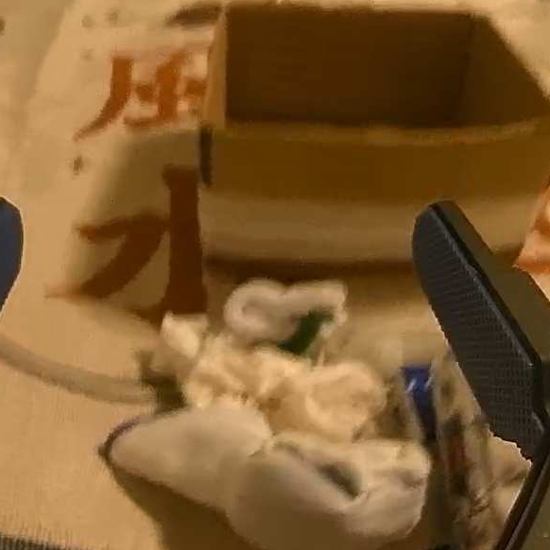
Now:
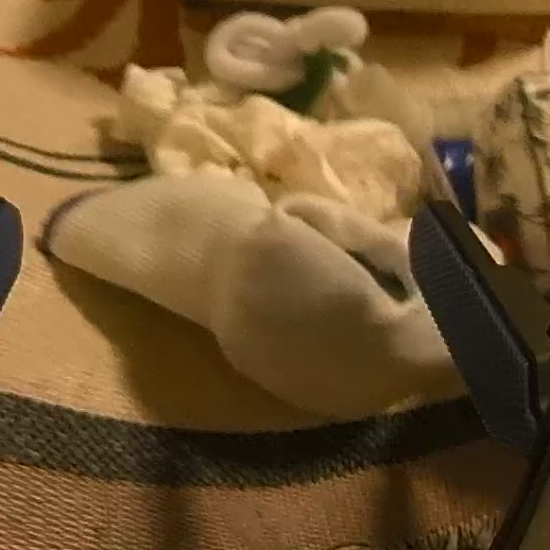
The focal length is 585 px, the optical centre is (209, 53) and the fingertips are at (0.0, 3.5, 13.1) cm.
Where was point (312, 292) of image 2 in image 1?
[292, 494]
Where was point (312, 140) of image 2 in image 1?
[300, 383]
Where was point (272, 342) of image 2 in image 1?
[266, 521]
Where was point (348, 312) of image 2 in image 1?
[316, 506]
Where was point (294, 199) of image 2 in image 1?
[280, 437]
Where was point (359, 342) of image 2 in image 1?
[325, 523]
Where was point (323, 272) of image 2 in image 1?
[298, 484]
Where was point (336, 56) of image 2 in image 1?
[325, 314]
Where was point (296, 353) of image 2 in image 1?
[283, 529]
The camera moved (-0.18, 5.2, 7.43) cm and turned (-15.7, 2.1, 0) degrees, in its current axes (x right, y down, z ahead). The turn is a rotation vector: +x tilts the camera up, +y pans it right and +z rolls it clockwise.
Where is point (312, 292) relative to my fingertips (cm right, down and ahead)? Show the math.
In image 1: (292, 494)
Lens distortion: too large to triangulate
Depth by eye: about 12.9 cm
Right of the camera: about 2.4 cm
Down from the camera: about 5.7 cm
Offset = (right, down, depth) - fingertips = (2.4, 5.7, 12.9) - (0.0, 3.5, 13.1) = (2.4, 2.2, -0.2) cm
Would the fingertips close on that exact spot? no
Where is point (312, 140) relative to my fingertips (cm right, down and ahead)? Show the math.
In image 1: (300, 383)
Lens distortion: too large to triangulate
Depth by eye: about 19.5 cm
Right of the camera = (x - centre x) * depth / focal length = (312 - 209) * 19.5 / 585 = 3.4 cm
Down from the camera = (y - centre y) * depth / focal length = (140 - 53) * 19.5 / 585 = 2.9 cm
Offset = (right, down, depth) - fingertips = (3.4, 2.9, 19.5) - (0.0, 3.5, 13.1) = (3.4, -0.6, 6.4) cm
Would the fingertips close on that exact spot? no
